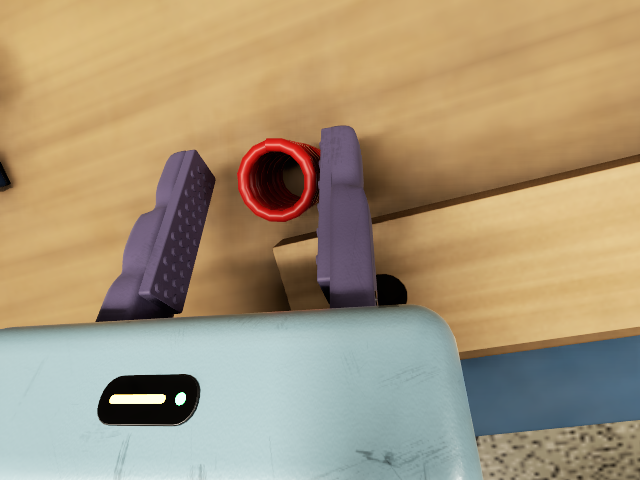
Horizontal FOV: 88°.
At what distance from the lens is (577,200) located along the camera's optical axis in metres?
0.115

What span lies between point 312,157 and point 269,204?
0.074ft

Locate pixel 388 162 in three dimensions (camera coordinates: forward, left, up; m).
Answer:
(0.138, -0.028, 0.032)

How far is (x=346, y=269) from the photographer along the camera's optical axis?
0.254ft

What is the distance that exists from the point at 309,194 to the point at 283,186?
1.76 inches

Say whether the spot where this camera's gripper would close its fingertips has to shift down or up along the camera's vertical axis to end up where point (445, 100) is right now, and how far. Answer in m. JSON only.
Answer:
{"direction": "up", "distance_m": 0.022}

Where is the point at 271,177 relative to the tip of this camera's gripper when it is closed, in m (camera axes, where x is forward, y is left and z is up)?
(0.015, 0.020, -0.008)

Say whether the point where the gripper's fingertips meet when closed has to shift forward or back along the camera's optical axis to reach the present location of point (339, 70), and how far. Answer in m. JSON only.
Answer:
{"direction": "forward", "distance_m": 0.018}

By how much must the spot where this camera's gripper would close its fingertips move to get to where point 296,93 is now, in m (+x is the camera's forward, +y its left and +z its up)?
(0.023, 0.011, 0.029)

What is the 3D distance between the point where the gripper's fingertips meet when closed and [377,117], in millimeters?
35

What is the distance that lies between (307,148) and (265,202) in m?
0.023

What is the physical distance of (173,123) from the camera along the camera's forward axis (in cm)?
14.9

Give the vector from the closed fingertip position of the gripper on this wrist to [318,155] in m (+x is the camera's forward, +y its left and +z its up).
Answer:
(0.006, 0.002, -0.001)

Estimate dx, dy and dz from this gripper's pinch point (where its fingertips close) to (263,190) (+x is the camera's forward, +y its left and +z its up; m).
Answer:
(0.003, 0.021, -0.015)

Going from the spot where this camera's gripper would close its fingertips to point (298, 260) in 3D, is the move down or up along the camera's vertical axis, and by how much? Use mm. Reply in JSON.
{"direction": "down", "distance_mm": 41}

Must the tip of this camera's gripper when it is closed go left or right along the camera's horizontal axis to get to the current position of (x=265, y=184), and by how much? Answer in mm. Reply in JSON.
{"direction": "left", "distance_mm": 21}

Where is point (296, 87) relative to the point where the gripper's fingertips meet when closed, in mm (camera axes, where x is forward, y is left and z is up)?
(22, 11, 31)

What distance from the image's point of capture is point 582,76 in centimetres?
12.0

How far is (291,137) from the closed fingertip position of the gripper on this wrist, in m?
0.033

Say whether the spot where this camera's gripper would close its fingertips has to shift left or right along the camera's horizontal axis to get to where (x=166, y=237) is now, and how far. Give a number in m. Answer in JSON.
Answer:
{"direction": "left", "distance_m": 0.046}
